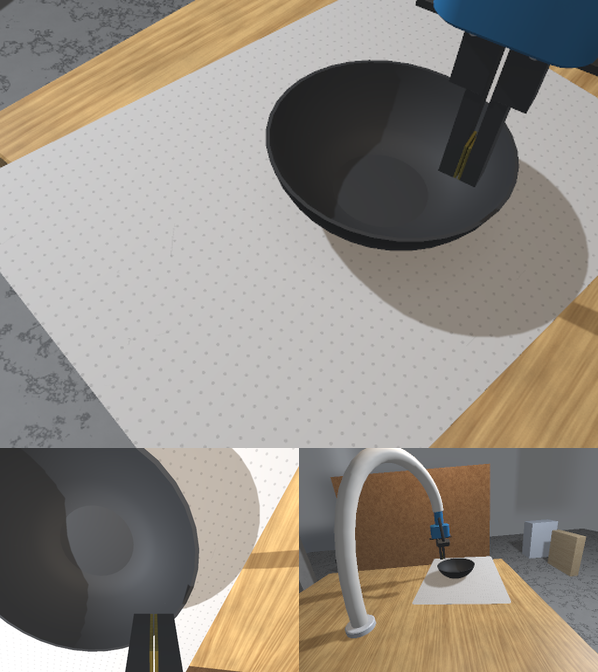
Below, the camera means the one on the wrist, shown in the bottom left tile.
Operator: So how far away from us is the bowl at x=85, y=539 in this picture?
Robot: 18.8 centimetres.
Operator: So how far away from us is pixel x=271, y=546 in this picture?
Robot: 19.1 centimetres.
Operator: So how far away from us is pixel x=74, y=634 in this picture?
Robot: 18.5 centimetres.
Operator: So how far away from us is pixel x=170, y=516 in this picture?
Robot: 14.6 centimetres.
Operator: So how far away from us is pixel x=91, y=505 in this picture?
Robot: 17.4 centimetres.
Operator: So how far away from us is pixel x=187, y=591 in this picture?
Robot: 14.6 centimetres.
